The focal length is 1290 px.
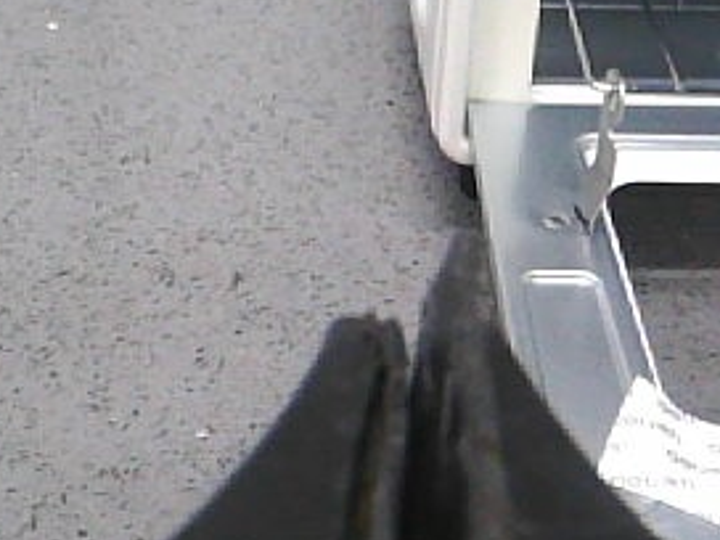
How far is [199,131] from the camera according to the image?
0.427 meters

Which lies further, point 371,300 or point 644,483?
point 371,300

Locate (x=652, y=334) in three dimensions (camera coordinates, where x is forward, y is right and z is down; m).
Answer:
(0.350, 0.079, 0.017)

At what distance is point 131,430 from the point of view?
318 mm

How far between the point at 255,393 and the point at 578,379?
0.087 meters

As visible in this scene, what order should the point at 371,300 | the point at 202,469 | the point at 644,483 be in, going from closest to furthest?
the point at 644,483, the point at 202,469, the point at 371,300

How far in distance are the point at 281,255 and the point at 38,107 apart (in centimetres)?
11.6

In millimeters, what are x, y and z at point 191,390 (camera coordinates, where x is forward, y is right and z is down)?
(330, -41, 29)

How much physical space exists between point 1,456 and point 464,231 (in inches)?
5.72

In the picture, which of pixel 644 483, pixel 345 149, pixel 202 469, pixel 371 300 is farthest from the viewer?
pixel 345 149

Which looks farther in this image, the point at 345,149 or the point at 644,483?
the point at 345,149

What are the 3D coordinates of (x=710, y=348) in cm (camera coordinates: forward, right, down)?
(34.5, 9.3, 2.1)

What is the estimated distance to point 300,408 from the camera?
103 mm

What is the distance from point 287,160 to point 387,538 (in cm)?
32.8

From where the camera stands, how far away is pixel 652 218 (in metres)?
0.392

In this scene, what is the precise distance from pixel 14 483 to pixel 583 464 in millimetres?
234

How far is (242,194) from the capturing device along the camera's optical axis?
1.307 ft

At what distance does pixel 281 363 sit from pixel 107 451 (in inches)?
1.95

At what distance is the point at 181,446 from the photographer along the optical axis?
31.5 cm

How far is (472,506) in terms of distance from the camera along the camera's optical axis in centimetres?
8.8

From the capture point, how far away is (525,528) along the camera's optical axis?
82mm

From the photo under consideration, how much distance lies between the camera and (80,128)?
0.426m
